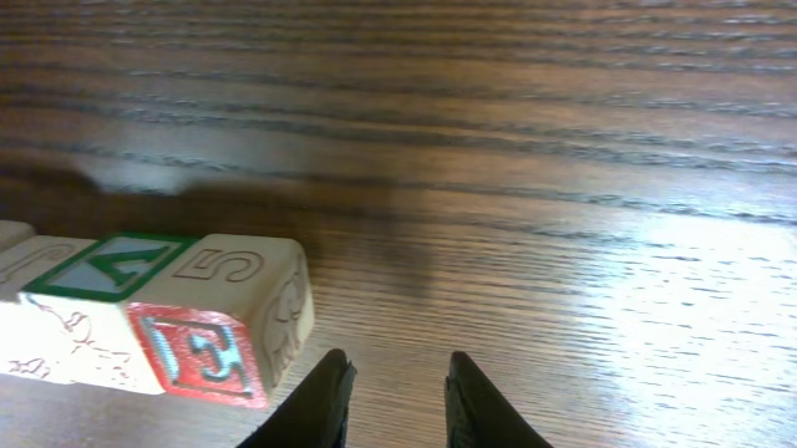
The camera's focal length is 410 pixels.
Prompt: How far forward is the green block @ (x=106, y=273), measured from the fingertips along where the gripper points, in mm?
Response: About 13 millimeters.

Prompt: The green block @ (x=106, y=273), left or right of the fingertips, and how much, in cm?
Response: 7.1 centimeters left.

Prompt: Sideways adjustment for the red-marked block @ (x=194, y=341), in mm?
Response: 44 millimeters left.

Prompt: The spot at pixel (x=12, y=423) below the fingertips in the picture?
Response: Yes.

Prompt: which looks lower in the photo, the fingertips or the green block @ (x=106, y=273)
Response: The fingertips.

